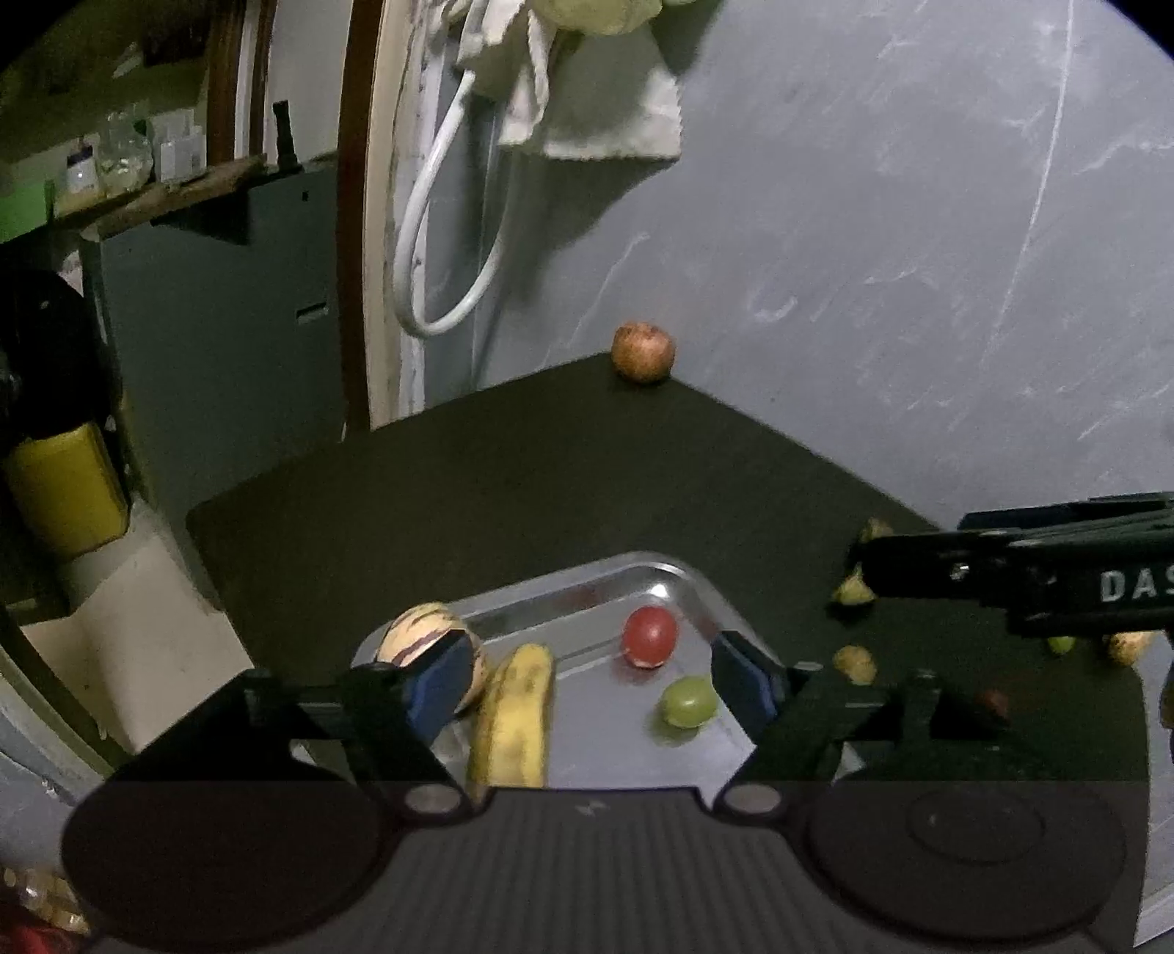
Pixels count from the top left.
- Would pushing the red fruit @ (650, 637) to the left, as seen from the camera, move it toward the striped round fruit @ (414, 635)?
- yes
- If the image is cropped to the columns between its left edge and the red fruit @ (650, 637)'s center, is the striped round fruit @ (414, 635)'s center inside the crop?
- yes
